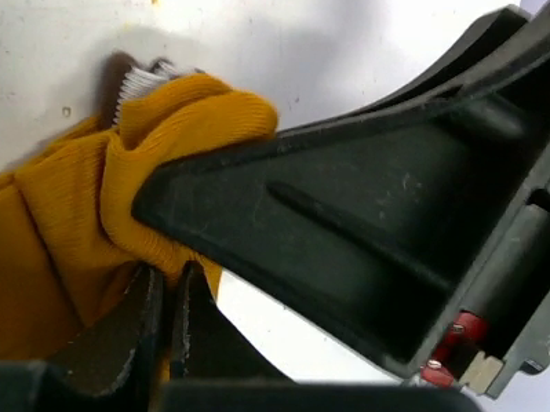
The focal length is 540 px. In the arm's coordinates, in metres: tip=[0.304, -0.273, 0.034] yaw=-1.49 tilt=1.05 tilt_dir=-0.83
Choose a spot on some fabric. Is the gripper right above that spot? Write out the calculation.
Fabric: at (14, 261)
Spot straight below the gripper: (176, 272)
Offset right in the picture ~ -0.035 m
Offset up in the picture ~ 0.010 m
Picture right, in the arm's axes = (cos(yaw), sin(yaw)) = (cos(-1.49), sin(-1.49)) = (0.081, -0.997)
Picture up, in the arm's axes = (-sin(yaw), cos(yaw)) = (0.997, 0.081)
Move = offset right * picture right + offset up * picture up = -0.035 * (0.081, -0.997) + 0.010 * (0.997, 0.081) = (0.007, 0.036) m
Goal = tip + move = (0.304, -0.273) + (0.007, 0.036) = (0.311, -0.237) m
Distance to move = sqrt(0.007**2 + 0.036**2) = 0.037 m
Lined up (within 0.02 m)? 0.037 >= 0.02, so no
